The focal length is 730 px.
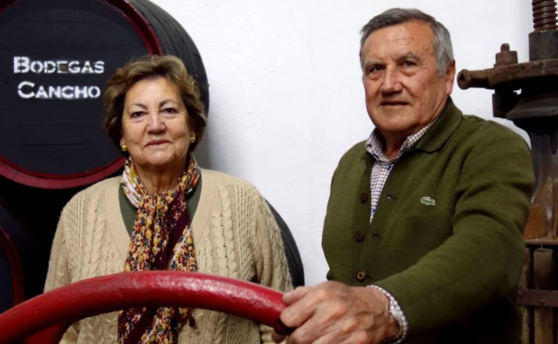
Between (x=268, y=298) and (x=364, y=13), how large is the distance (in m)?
2.43

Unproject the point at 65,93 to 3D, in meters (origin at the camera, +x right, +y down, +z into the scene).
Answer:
(-0.70, -0.26, 2.38)

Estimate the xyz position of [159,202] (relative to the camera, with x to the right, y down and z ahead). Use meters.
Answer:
(-0.32, 0.08, 1.97)

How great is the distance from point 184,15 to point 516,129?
144cm

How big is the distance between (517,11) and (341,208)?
1.63m

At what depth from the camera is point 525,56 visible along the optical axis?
285 centimetres

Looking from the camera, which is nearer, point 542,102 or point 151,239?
point 151,239

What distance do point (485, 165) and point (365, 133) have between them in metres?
1.72

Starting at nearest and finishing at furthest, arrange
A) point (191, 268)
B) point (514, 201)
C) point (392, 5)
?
point (514, 201)
point (191, 268)
point (392, 5)

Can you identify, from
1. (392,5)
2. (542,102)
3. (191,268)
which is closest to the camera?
(191,268)

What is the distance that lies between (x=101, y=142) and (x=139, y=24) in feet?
1.32

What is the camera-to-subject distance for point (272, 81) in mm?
3072

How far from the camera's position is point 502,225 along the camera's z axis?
1085 millimetres

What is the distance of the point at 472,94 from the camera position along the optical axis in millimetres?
2916

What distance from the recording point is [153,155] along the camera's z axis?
1.97 meters

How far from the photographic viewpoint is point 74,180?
92.1 inches

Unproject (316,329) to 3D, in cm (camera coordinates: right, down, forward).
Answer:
(4, 16, 73)

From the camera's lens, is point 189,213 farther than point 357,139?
No

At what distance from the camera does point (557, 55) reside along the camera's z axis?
2.37 meters

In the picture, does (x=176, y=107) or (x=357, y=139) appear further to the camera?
(x=357, y=139)

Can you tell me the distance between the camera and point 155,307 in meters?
0.91

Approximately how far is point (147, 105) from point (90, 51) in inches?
19.0

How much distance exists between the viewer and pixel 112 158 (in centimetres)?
234
